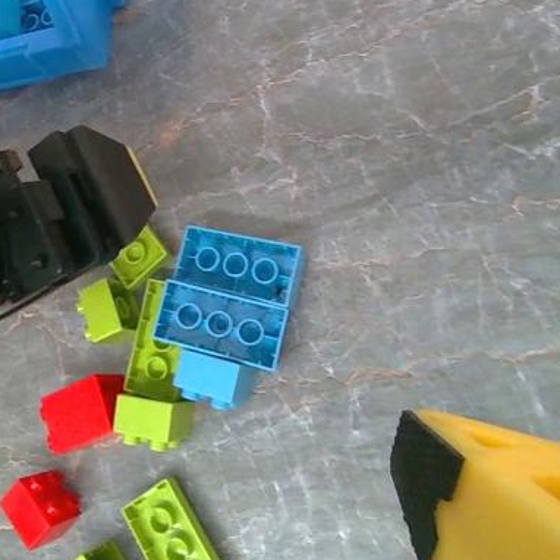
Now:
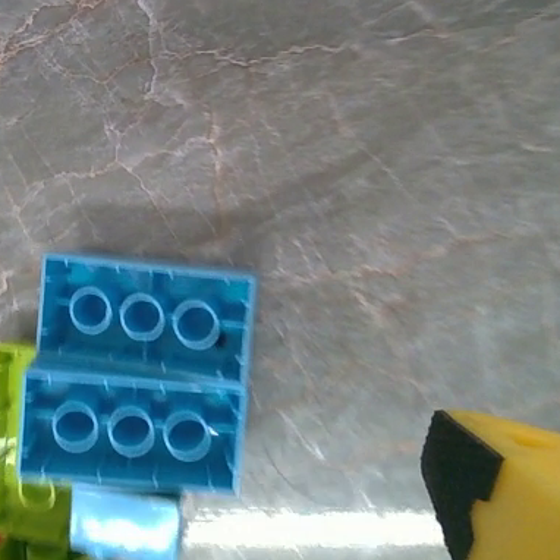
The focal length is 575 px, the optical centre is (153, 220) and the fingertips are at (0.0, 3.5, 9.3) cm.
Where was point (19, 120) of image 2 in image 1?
[184, 161]
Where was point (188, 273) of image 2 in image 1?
[265, 243]
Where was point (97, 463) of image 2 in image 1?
[197, 339]
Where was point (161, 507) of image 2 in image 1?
[230, 366]
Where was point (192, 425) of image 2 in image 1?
[254, 327]
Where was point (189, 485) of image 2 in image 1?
[247, 361]
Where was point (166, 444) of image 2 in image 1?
[237, 335]
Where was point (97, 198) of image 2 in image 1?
[221, 208]
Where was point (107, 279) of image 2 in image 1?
[220, 243]
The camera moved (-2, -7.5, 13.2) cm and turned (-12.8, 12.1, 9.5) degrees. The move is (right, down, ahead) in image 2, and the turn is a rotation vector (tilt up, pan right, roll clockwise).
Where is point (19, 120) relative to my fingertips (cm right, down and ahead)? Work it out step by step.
In image 1: (184, 161)
Lens distortion: small
With the camera's turn undone = (184, 161) rotated by (12.8, -12.1, -9.5) degrees = (38, 30)
Parallax in y = 30 - 120 = -90 px
Pixels from centre = 30 - 220 = -190 px
Depth = (focal length * move down - pixels from centre * move ahead) / parallax = (575 * (-7.5) - (-190) * 13.2) / (-90) = (-4312.5 - (-2508)) / (-90) = -1804.5 / (-90) = 20.1 cm
Right of the camera = (x - centre x) * depth / focal length = (19 - 153) * 20.1 / 575 = -4.7 cm
Down from the camera = (y - centre y) * depth / focal length = (120 - 220) * 20.1 / 575 = -3.5 cm
Offset = (right, down, depth) - fingertips = (-4.7, -3.5, 20.1) - (0.0, 3.5, 9.3) = (-4.7, -7.0, 10.8) cm
Is that point where the fingertips would close? no
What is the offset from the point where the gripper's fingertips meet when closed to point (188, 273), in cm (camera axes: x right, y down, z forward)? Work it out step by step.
In image 1: (265, 243)
Lens distortion: small
With the camera's turn undone = (265, 243) rotated by (12.8, -12.1, -9.5) degrees = (135, 105)
Parallax in y = 105 - 273 = -168 px
Pixels from centre = 105 - 220 = -115 px
Depth = (focal length * move down - pixels from centre * move ahead) / parallax = (575 * (-7.5) - (-115) * 13.2) / (-168) = (-4312.5 - (-1518)) / (-168) = -2794.5 / (-168) = 16.6 cm
Right of the camera = (x - centre x) * depth / focal length = (188 - 153) * 16.6 / 575 = 1.0 cm
Down from the camera = (y - centre y) * depth / focal length = (273 - 220) * 16.6 / 575 = 1.5 cm
Offset = (right, down, depth) - fingertips = (1.0, 1.5, 16.6) - (0.0, 3.5, 9.3) = (1.0, -2.0, 7.3) cm
Is that point where the fingertips would close? no
